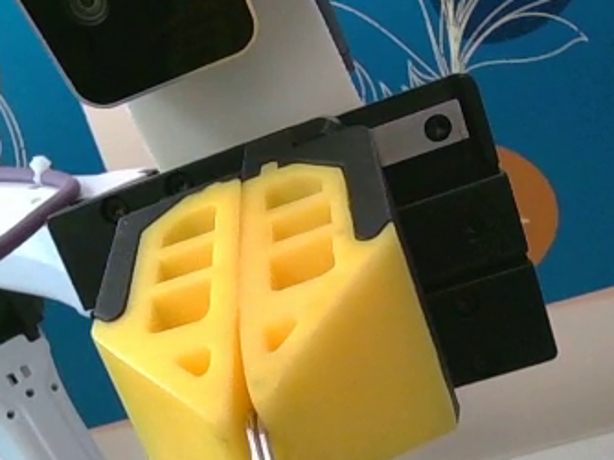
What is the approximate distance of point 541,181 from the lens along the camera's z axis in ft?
2.427

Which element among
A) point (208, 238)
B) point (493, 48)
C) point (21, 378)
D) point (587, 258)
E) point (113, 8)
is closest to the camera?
point (208, 238)

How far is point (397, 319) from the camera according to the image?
101mm

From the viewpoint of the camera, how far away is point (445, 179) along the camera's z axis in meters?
0.165

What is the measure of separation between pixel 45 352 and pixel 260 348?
1.380 feet

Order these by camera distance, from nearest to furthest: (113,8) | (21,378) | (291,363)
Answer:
(291,363), (113,8), (21,378)

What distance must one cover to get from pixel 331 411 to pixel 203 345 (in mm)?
20

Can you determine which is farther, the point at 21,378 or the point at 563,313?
the point at 563,313

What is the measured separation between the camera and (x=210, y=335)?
0.100 m

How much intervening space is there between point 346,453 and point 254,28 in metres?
0.094

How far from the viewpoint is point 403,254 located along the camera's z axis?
104mm

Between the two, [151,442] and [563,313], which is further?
[563,313]

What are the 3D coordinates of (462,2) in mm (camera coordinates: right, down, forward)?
(146, -213, 700)

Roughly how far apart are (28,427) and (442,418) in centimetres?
41.0

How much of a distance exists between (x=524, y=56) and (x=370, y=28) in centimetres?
15.2

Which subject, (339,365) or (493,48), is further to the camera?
(493,48)

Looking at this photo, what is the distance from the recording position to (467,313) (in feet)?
0.528

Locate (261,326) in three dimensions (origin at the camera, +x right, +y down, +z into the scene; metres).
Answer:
(-0.006, 0.013, 0.097)

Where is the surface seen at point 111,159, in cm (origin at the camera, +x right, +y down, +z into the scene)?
(-19.7, -7.0, 73.4)

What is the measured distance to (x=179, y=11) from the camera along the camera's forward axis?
0.150 m

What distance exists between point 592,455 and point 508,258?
0.638 meters

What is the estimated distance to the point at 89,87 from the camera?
15.6 centimetres

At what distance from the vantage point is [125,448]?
80.9 cm
